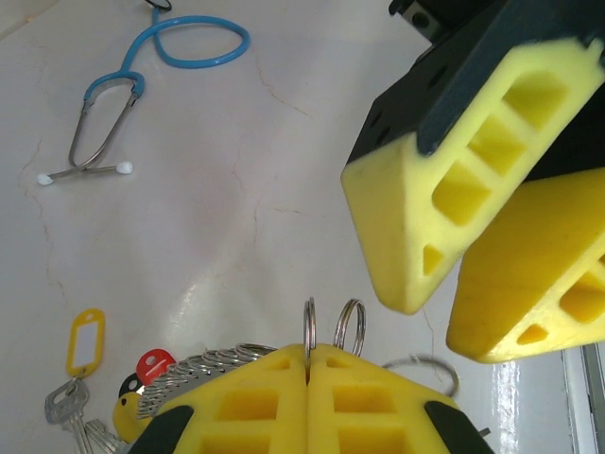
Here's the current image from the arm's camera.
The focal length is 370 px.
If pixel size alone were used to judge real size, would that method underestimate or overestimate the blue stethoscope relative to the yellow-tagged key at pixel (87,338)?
underestimate
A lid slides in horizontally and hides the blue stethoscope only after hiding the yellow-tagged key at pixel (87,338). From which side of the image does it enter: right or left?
left
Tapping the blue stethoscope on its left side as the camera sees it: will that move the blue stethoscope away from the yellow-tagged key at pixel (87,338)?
yes
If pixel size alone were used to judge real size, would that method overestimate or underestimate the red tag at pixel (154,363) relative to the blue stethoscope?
overestimate
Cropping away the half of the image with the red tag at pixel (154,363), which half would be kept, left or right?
right
